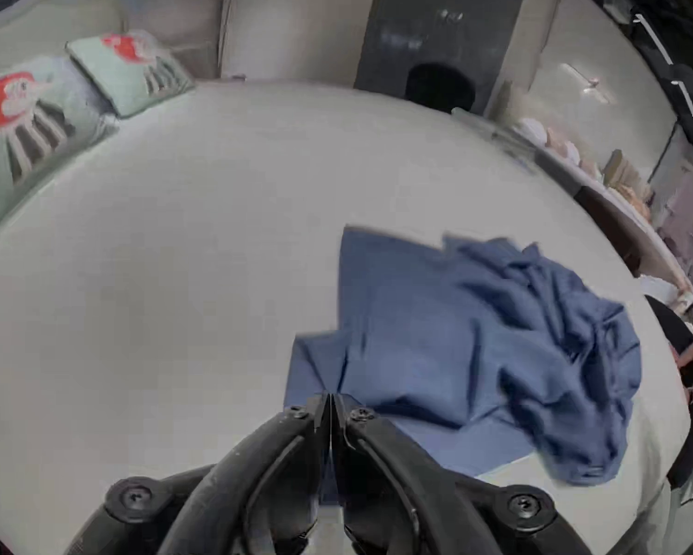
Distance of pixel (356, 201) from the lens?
Estimated at 305 millimetres.
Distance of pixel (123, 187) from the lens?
Estimated at 258 millimetres.
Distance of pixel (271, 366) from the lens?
Estimated at 158 millimetres.
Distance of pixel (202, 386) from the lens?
Estimated at 139 millimetres.
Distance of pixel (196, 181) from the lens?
Estimated at 282 millimetres.
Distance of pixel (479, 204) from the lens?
Estimated at 382 millimetres.
